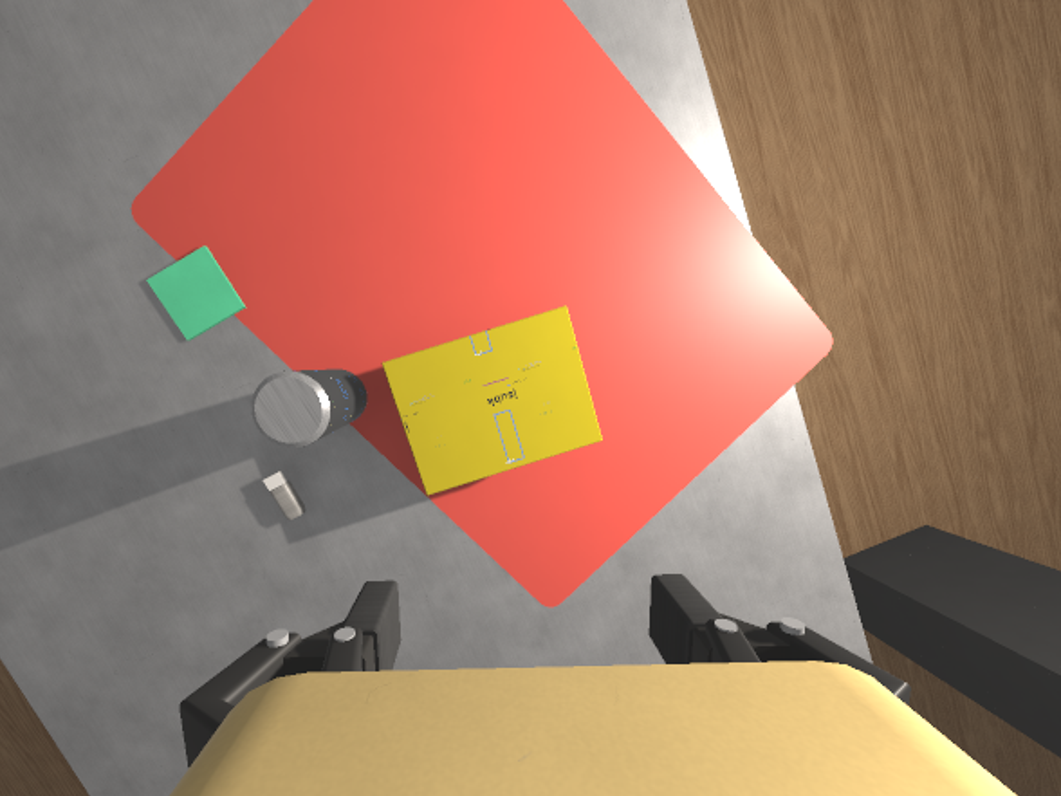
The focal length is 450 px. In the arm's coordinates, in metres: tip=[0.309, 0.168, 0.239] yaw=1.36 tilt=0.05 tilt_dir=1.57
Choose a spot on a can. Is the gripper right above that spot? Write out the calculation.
Can: at (307, 405)
Where the gripper would land: (482, 448)
Gap right in the picture ~ -0.120 m
Gap up in the picture ~ 0.046 m
Picture right, in the arm's axes = (cos(yaw), sin(yaw)) = (cos(1.36), sin(1.36)) = (0.209, 0.978)
Picture up, in the arm's axes = (-sin(yaw), cos(yaw)) = (-0.978, 0.209)
Move = gap right * picture right + gap up * picture up = -0.120 * (0.209, 0.978) + 0.046 * (-0.978, 0.209) = (-0.070, -0.108) m
Target = tip + move = (0.309, 0.168) + (-0.070, -0.108) = (0.239, 0.060) m
Distance to move = sqrt((-0.070)**2 + (-0.108)**2) = 0.129 m
Lined up (within 0.02 m)? 0.129 >= 0.02, so no
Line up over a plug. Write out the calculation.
Plug: at (286, 495)
Where the gripper would land: (482, 448)
Gap right in the picture ~ -0.188 m
Gap up in the picture ~ -0.049 m
Picture right, in the arm's axes = (cos(yaw), sin(yaw)) = (cos(1.36), sin(1.36)) = (0.209, 0.978)
Picture up, in the arm's axes = (-sin(yaw), cos(yaw)) = (-0.978, 0.209)
Move = gap right * picture right + gap up * picture up = -0.188 * (0.209, 0.978) + (-0.049) * (-0.978, 0.209) = (0.009, -0.194) m
Target = tip + move = (0.309, 0.168) + (0.009, -0.194) = (0.318, -0.026) m
Distance to move = sqrt(0.009**2 + (-0.194)**2) = 0.194 m
Lined up already (within 0.02 m)? 0.194 >= 0.02, so no
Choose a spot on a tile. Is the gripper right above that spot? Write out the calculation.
Tile: at (195, 293)
Where the gripper would land: (482, 448)
Gap right in the picture ~ -0.255 m
Gap up in the picture ~ 0.142 m
Picture right, in the arm's axes = (cos(yaw), sin(yaw)) = (cos(1.36), sin(1.36)) = (0.209, 0.978)
Picture up, in the arm's axes = (-sin(yaw), cos(yaw)) = (-0.978, 0.209)
Move = gap right * picture right + gap up * picture up = -0.255 * (0.209, 0.978) + 0.142 * (-0.978, 0.209) = (-0.192, -0.220) m
Target = tip + move = (0.309, 0.168) + (-0.192, -0.220) = (0.117, -0.052) m
Distance to move = sqrt((-0.192)**2 + (-0.220)**2) = 0.292 m
Lined up (within 0.02 m)? 0.292 >= 0.02, so no
